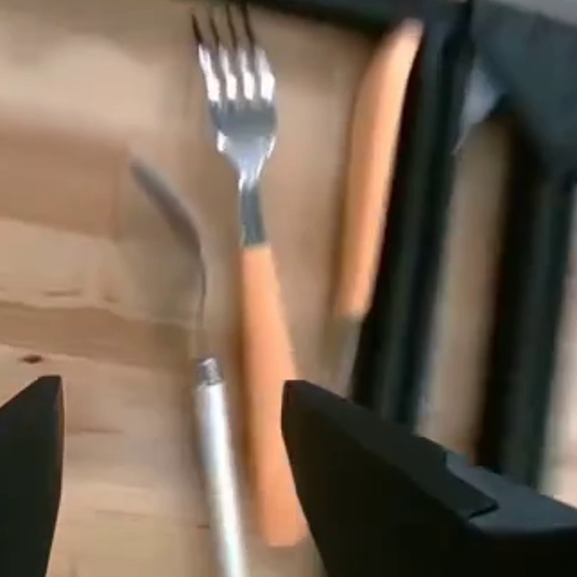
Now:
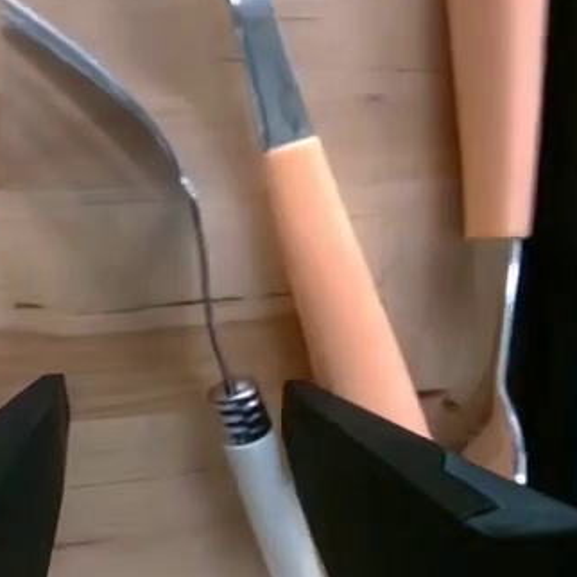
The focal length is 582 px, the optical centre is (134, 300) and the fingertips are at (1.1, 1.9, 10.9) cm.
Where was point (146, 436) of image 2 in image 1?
[154, 380]
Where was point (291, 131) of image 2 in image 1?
[258, 242]
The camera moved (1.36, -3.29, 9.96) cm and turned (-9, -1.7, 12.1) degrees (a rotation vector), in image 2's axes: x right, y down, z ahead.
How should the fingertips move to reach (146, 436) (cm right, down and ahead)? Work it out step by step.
In image 1: (154, 380)
Lens distortion: small
Corrected for the turn = (154, 380) rotated by (9, 1.7, -12.1) degrees = (178, 281)
Shift in y = 281 - 436 = -155 px
Pixels from centre = 281 - 300 = -19 px
Depth = (focal length · move down - pixels from centre · move ahead) / shift = (582 · (-3.29) - (-19) · 9.96) / (-155) = (-1914.78 - (-189.24)) / (-155) = -1725.54 / (-155) = 11.1 cm
Right of the camera = (x - centre x) · depth / focal length = (146 - 134) · 11.1 / 582 = 0.2 cm
Down from the camera = (y - centre y) · depth / focal length = (436 - 300) · 11.1 / 582 = 2.6 cm
From the fingertips = (right, down, depth) - fingertips = (0.2, 2.6, 11.1) - (1.1, 1.9, 10.9) = (-0.9, 0.7, 0.2) cm
Between the fingers? yes
